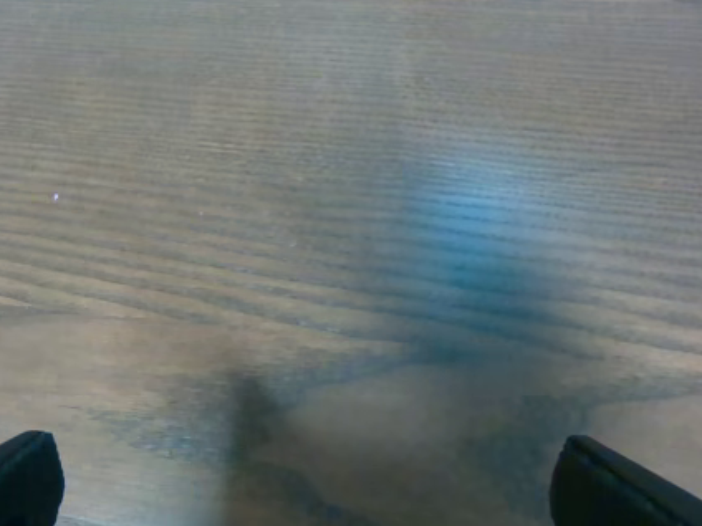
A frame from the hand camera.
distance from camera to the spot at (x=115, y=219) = 20.8 centimetres
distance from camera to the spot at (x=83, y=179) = 21.7 centimetres
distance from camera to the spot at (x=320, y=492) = 16.6 centimetres
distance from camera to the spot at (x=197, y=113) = 23.3 centimetres
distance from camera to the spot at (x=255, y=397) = 17.8 centimetres
